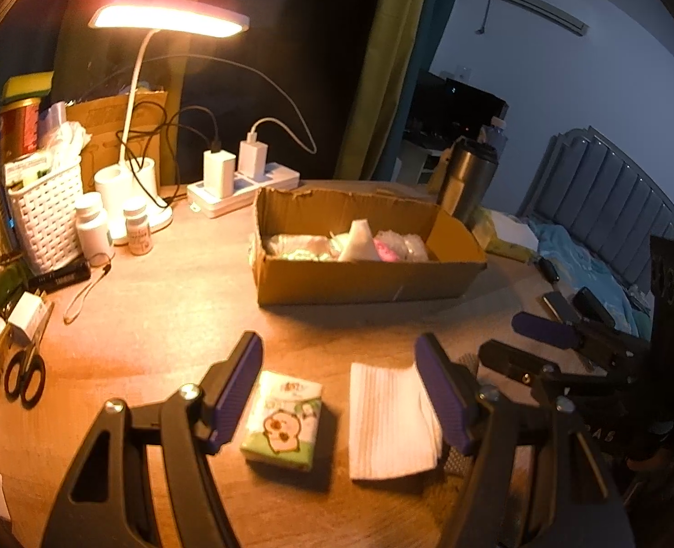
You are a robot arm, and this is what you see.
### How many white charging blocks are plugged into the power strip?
There are two white charging blocks plugged in.

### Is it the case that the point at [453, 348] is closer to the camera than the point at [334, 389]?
no

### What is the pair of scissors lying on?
The wooden table

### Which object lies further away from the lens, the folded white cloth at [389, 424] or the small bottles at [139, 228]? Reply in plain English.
When the folded white cloth at [389, 424] and the small bottles at [139, 228] are compared by camera distance, the farther is the small bottles.

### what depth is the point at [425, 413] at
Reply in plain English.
Relative to the camera, the point at [425, 413] sits at a depth of 19.8 centimetres.

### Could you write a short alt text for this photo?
Dark gripper jaws reach over a lamp-lit wooden desk with an open cardboard box, a small cartoon-printed packet and a folded white cloth.

